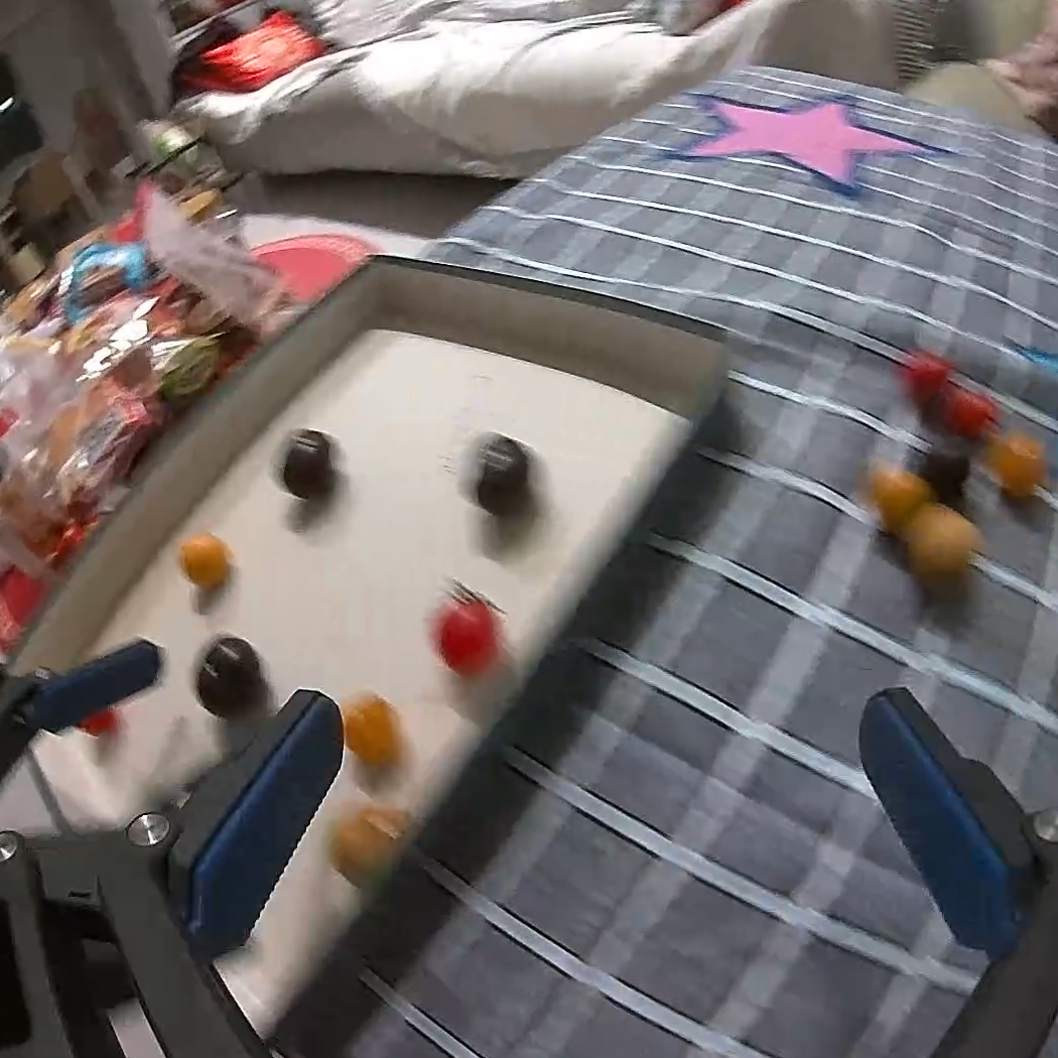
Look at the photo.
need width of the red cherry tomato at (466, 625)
about 19 mm
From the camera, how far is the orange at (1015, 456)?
about 188 mm
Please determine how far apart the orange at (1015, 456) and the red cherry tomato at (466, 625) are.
about 198 mm
